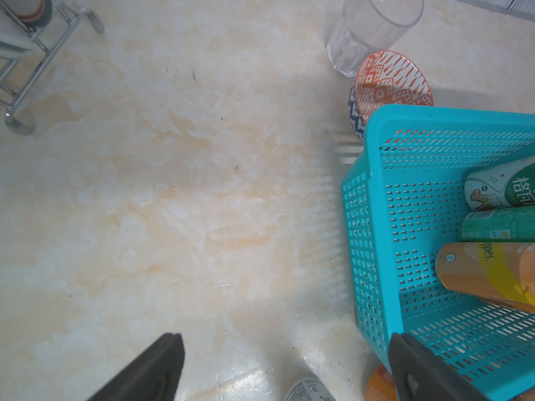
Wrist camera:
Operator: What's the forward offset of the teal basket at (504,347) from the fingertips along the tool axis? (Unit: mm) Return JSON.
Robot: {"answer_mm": 100}
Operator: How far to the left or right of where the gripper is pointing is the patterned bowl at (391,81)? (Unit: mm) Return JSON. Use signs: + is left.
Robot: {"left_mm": -142}
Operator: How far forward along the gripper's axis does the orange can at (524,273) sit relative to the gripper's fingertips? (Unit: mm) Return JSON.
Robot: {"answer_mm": 113}
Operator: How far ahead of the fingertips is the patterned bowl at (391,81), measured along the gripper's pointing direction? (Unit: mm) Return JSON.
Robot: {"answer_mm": 259}
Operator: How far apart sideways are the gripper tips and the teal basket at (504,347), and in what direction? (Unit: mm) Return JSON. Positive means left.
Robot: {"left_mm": -259}
